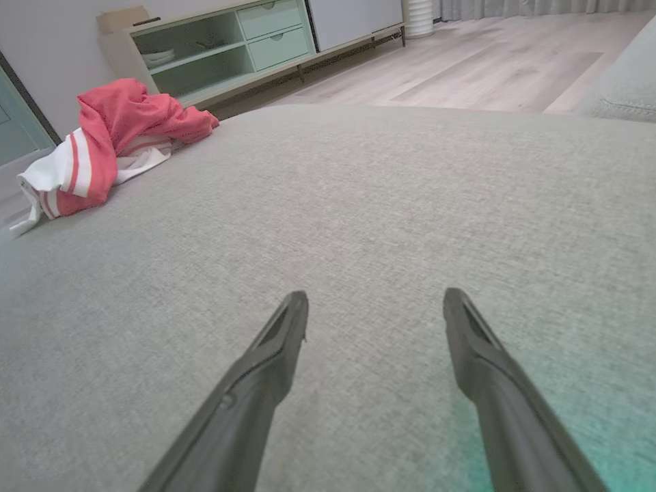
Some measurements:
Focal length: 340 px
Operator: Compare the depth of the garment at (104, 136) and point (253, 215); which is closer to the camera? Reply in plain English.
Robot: Of the garment at (104, 136) and point (253, 215), the lower depth value goes to point (253, 215).
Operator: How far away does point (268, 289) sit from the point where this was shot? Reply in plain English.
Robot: The camera sees point (268, 289) at a depth of 15 centimetres.
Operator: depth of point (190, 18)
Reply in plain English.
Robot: Point (190, 18) lies at roughly 172 centimetres from the camera.
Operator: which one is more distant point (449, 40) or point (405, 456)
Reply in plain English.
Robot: Looking at point (449, 40) and point (405, 456), the one further back is point (449, 40).
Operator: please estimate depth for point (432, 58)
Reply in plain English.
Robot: The distance between the camera and point (432, 58) comes out to 218 centimetres.
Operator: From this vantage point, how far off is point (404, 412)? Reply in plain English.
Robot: From the viewpoint of this photo, point (404, 412) is 9 centimetres away.
